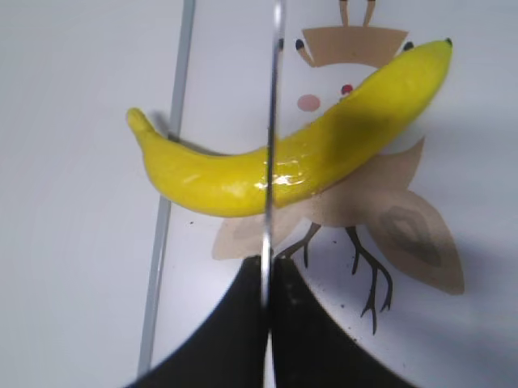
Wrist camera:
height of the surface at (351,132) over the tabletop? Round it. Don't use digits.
Three centimetres
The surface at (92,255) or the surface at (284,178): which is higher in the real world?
The surface at (284,178)
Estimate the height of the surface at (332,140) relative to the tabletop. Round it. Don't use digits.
Three centimetres
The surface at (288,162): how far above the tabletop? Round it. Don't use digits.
Four centimetres
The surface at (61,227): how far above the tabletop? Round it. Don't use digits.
Zero centimetres
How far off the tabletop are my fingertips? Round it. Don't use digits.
Eleven centimetres
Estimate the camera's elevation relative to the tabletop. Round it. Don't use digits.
Twenty-three centimetres
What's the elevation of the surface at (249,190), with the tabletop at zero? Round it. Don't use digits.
Three centimetres
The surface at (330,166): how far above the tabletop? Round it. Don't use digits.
Three centimetres
